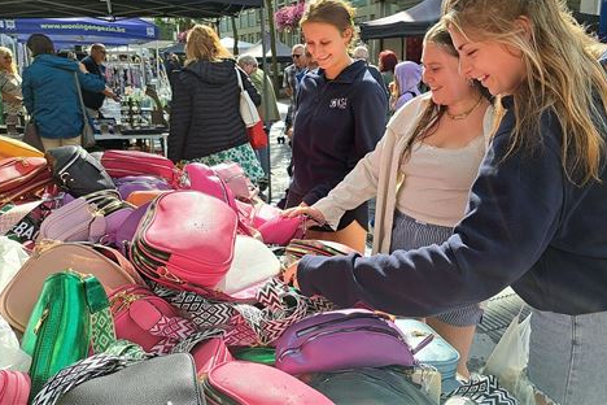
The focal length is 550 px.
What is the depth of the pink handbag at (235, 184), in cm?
212.9
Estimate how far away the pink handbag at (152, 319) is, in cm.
121.0
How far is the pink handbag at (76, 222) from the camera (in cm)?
159.5
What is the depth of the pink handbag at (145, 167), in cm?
221.1
